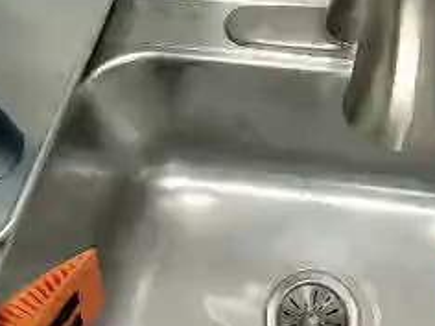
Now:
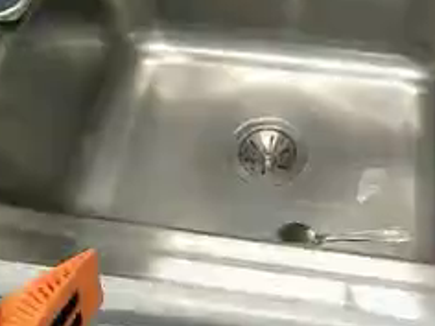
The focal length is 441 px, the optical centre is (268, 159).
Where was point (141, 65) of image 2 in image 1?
[154, 207]
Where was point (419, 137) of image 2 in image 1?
out of view
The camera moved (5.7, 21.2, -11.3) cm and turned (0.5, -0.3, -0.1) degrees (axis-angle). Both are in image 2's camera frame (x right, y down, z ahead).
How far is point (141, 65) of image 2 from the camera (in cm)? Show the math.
In image 1: (154, 207)
Lens distortion: small
Without the rotation = (154, 207) rotated by (-0.5, 0.3, 0.1) degrees = (156, 211)
Disparity in y = 211 − 65 = 146 px
Pixels from centre = 211 − 159 = 52 px
Depth = (focal length × move down − pixels from centre × move ahead) / disparity = (441 × 21.2 − 52 × (-11.3)) / 146 = (9349.2 − (-587.6)) / 146 = 9936.8 / 146 = 68.1 cm
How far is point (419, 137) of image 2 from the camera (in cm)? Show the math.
In image 1: out of view, so can't triangulate
Depth by eye ≈ 63.8 cm
